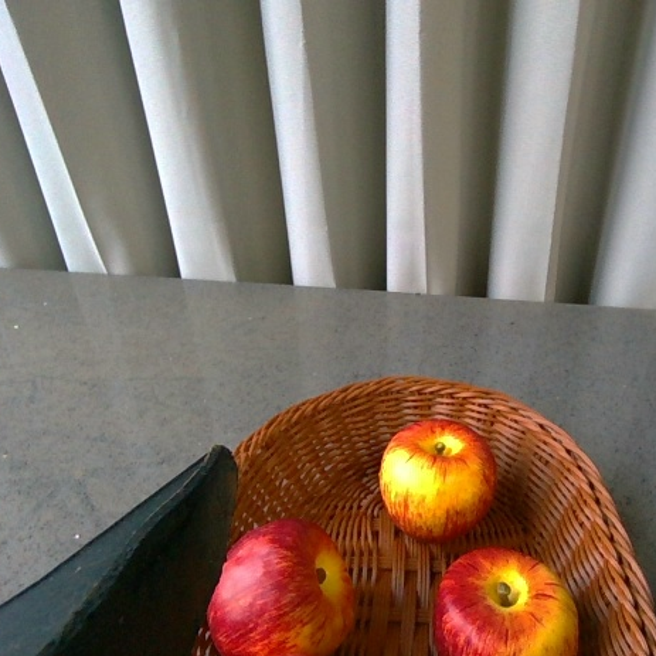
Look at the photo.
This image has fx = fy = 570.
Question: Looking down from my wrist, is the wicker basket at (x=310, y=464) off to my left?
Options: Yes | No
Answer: Yes

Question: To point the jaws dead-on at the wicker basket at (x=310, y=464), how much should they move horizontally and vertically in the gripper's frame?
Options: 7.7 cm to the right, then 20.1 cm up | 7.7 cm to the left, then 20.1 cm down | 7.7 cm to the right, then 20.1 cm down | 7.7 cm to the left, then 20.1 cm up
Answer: 7.7 cm to the left, then 20.1 cm down

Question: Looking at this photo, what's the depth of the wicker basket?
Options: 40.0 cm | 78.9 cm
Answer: 40.0 cm

